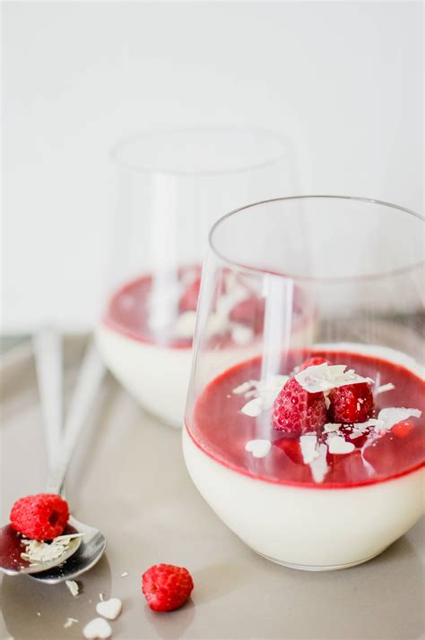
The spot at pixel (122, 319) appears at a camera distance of 49.9 centimetres.
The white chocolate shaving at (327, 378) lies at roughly 39.4 centimetres from the camera.
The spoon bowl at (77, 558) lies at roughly 42.2 centimetres from the camera.
